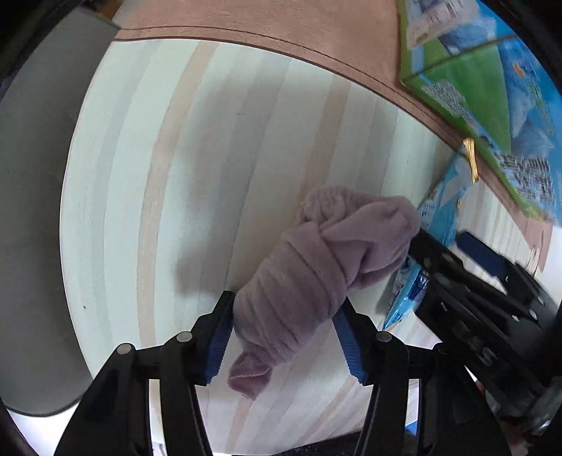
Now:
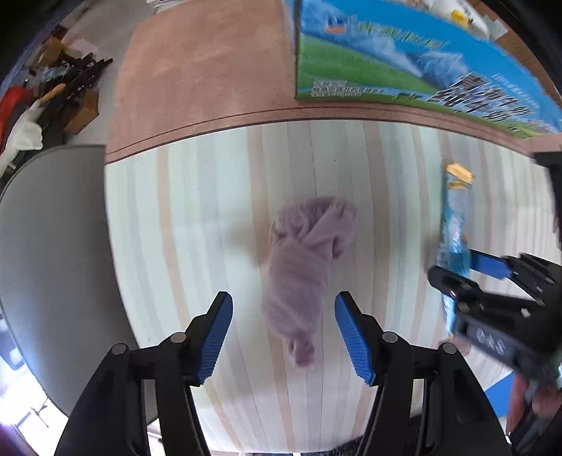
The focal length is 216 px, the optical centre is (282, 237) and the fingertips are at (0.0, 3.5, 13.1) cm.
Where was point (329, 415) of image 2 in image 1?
[284, 425]
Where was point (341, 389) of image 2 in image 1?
[312, 402]
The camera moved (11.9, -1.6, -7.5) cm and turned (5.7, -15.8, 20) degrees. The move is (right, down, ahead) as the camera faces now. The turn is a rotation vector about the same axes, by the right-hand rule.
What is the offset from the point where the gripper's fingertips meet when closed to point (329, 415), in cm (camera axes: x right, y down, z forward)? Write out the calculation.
Same point in image 1: (284, 425)
Lens distortion: too large to triangulate
Depth ≈ 22.8 cm
Right of the camera ≈ 6.8 cm
Down from the camera ≈ 25.7 cm
From the fingertips = (right, down, depth) - fingertips = (6.8, 25.7, 22.8) - (0.0, 3.5, 13.1) = (6.8, 22.2, 9.7) cm
Would closing now pinch that exact spot? no
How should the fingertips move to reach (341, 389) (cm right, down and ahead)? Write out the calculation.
Same point in image 1: (312, 402)
Lens distortion: too large to triangulate
Depth ≈ 21.7 cm
Right of the camera ≈ 7.5 cm
Down from the camera ≈ 19.2 cm
From the fingertips = (right, down, depth) - fingertips = (7.5, 19.2, 21.7) - (0.0, 3.5, 13.1) = (7.5, 15.7, 8.6) cm
Would closing now pinch that exact spot? no
